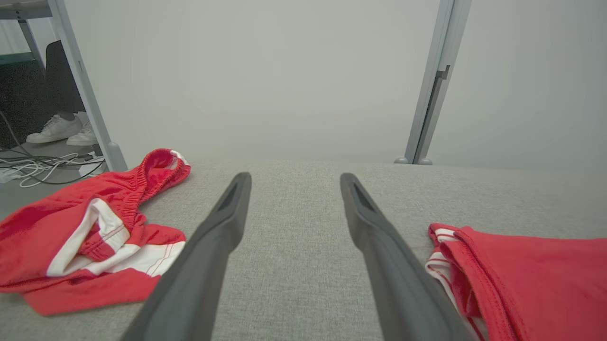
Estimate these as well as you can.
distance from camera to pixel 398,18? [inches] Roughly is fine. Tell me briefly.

Pixel 398,18 has a depth from the camera of 21 inches.

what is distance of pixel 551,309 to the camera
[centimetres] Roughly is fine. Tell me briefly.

Measured from the camera, pixel 551,309 is 15 centimetres away.

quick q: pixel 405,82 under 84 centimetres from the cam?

yes

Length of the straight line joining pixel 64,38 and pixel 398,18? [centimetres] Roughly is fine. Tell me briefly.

The estimated distance from pixel 398,18 to pixel 64,38 is 90 centimetres.

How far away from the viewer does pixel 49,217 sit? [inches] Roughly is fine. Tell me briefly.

Along the camera's viewing axis, pixel 49,217 is 8 inches out.

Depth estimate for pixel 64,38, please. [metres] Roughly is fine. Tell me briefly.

In camera coordinates, pixel 64,38 has a depth of 0.61 metres.

